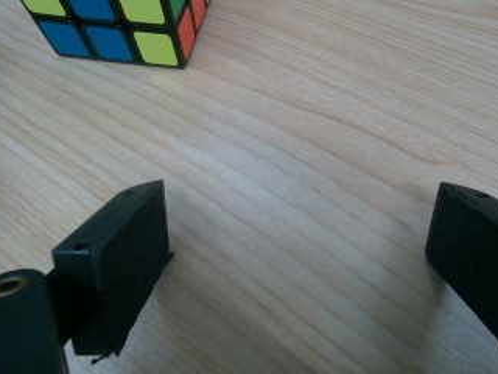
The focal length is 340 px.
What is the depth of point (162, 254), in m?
0.095
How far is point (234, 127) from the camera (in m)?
0.124
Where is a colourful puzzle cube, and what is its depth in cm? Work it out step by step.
Location: (129, 31)
Endpoints: (44, 33), (196, 33)
Size in the image = 196 - 44 = 152 px
Physical size: about 5.9 cm
Depth = focal length * physical size / size in the image = 340 * 5.9 / 152 = 13.2 cm
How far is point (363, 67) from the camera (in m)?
0.138
